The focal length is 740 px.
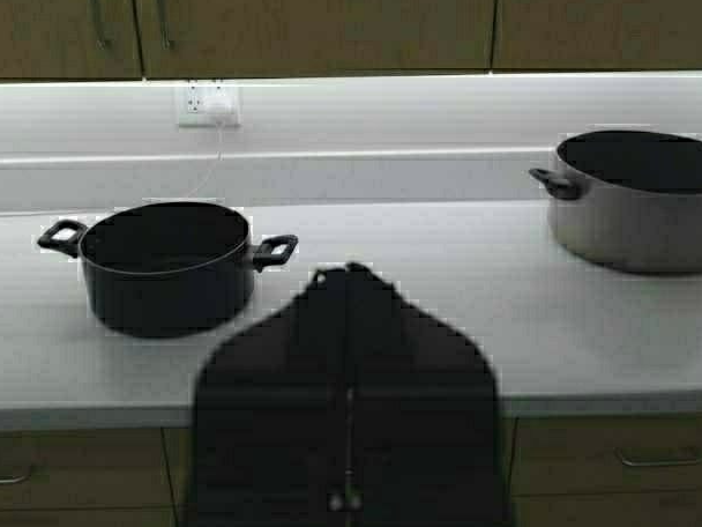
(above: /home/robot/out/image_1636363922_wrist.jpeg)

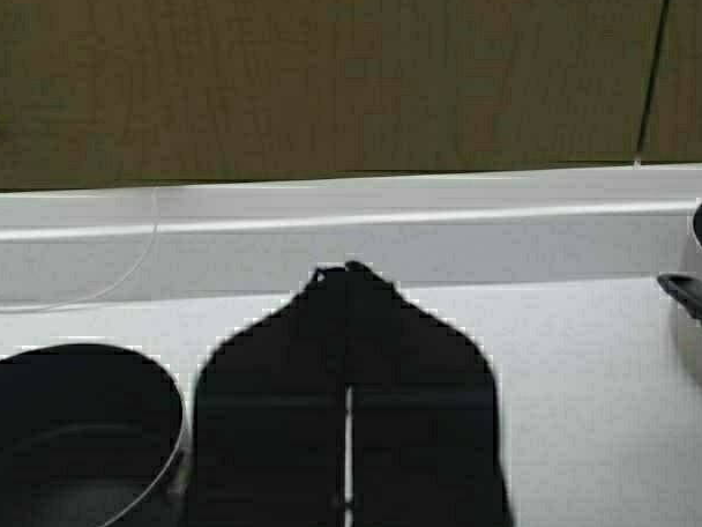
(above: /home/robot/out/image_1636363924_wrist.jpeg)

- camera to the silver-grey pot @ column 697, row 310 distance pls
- Roughly 61.1 centimetres.
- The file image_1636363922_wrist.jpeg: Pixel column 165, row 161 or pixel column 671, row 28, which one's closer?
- Pixel column 671, row 28.
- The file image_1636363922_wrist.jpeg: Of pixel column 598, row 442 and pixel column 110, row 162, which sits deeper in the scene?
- Pixel column 110, row 162.
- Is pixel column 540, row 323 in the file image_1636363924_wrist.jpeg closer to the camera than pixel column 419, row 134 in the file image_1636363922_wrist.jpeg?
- Yes.
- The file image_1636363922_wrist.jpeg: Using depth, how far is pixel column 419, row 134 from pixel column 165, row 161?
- Roughly 41.9 centimetres.
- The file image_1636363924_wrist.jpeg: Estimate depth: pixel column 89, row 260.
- Roughly 80.2 centimetres.
